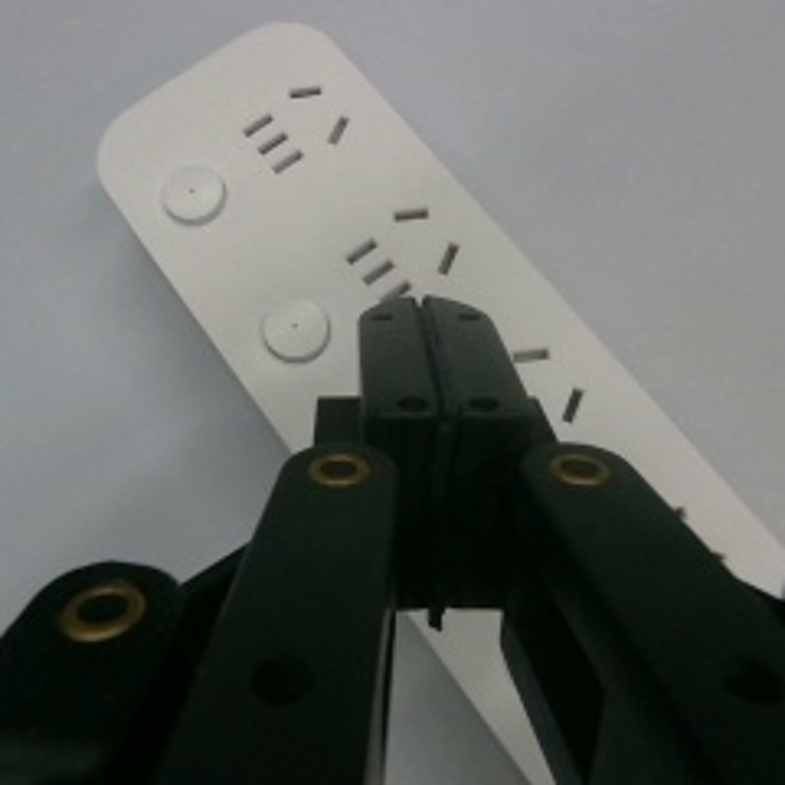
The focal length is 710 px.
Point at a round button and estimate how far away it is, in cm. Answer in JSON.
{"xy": [292, 328], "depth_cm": 15.4}
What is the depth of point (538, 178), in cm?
19.8
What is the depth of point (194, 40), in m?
0.215
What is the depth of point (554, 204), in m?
0.195
